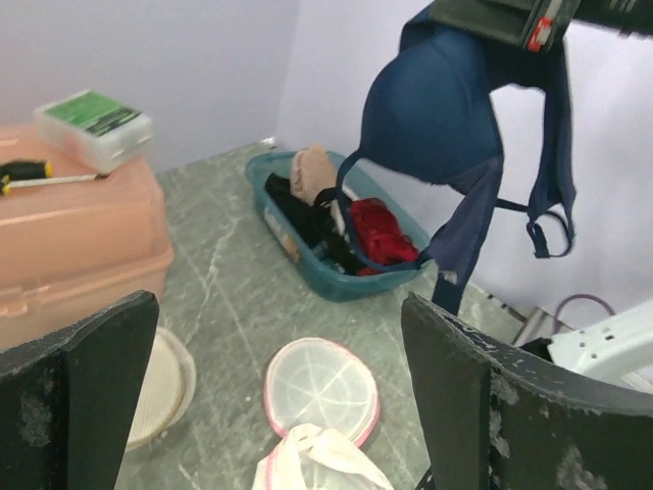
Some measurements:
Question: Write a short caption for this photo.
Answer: A robot workspace with a navy bra hanging above a grey floor and a basket of clothes behind it.

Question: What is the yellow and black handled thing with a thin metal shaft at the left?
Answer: A screwdriver

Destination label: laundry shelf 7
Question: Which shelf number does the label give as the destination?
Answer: The label gives laundry shelf 7.

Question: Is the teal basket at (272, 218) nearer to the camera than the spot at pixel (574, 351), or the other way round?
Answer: spot at pixel (574, 351)

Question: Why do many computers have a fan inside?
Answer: The fan moves air through the computer to keep its parts from overheating.

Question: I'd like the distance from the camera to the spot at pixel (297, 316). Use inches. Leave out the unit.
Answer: 27.3

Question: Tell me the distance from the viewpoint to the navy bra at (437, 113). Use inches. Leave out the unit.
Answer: 15.1

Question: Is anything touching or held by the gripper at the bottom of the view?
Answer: No, its jaws look empty

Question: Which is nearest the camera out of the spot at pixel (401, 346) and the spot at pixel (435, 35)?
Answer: spot at pixel (435, 35)

